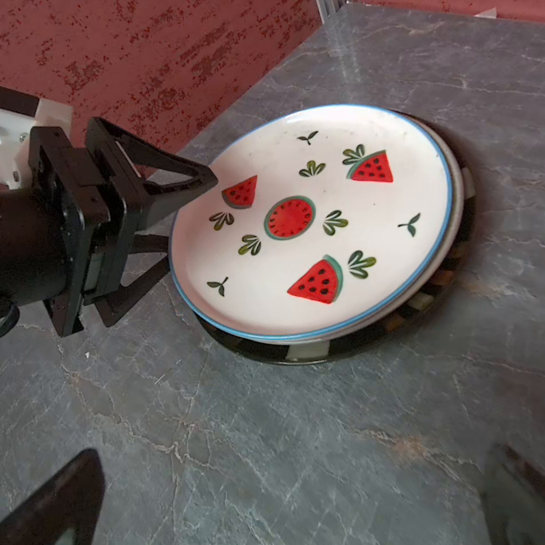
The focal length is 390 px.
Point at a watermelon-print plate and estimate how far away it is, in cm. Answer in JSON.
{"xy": [308, 221], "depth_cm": 28.7}
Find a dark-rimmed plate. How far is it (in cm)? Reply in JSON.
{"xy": [296, 351], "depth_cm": 23.3}
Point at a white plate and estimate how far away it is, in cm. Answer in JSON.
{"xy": [456, 209], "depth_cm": 23.7}
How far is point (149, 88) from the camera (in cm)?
47.5
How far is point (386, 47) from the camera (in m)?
0.430
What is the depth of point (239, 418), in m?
0.252
